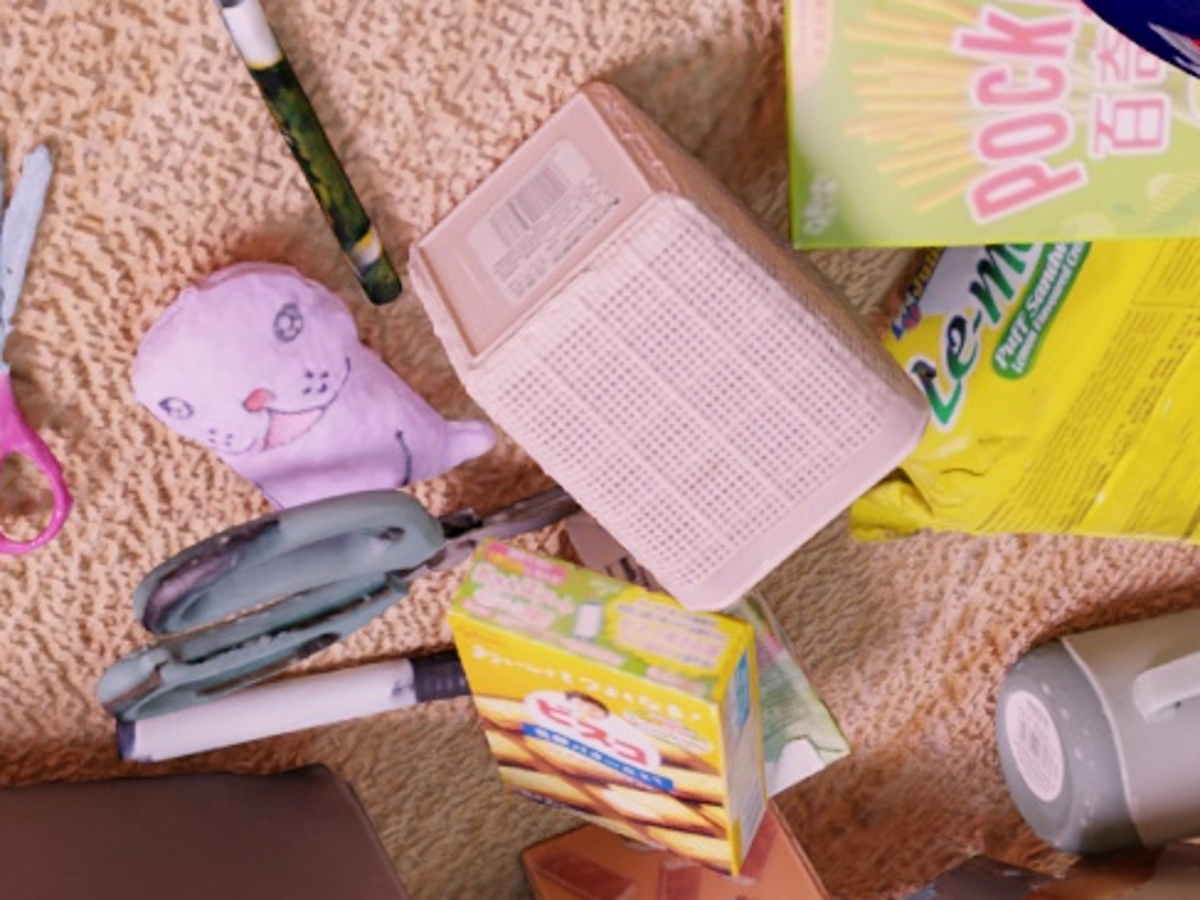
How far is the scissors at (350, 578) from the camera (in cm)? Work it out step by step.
Opposite edges: (96, 689), (568, 492)
Actual size across the view ~ 15.1 cm
Size in the image = sqrt((568 - 96)**2 + (689 - 492)**2) = 511 px
Focal length ~ 2260 px
Depth = focal length * actual size / size in the image = 2260 * 15.1 / 511 = 66.8 cm
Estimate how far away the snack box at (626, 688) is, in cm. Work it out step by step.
Opposite edges: (455, 650), (763, 757)
Actual size across the view ~ 10.3 cm
Size in the image = sqrt((763 - 455)**2 + (757 - 650)**2) = 326 px
Depth = focal length * actual size / size in the image = 2260 * 10.3 / 326 = 71.4 cm
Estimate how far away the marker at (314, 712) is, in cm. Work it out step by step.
Opposite edges: (117, 743), (463, 669)
Actual size across the view ~ 11.6 cm
Size in the image = sqrt((463 - 117)**2 + (743 - 669)**2) = 354 px
Depth = focal length * actual size / size in the image = 2260 * 11.6 / 354 = 74.1 cm
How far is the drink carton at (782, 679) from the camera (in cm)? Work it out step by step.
Opposite edges: (576, 513), (805, 781)
Actual size across the view ~ 11.6 cm
Size in the image = sqrt((805 - 576)**2 + (781 - 513)**2) = 353 px
Depth = focal length * actual size / size in the image = 2260 * 11.6 / 353 = 74.3 cm
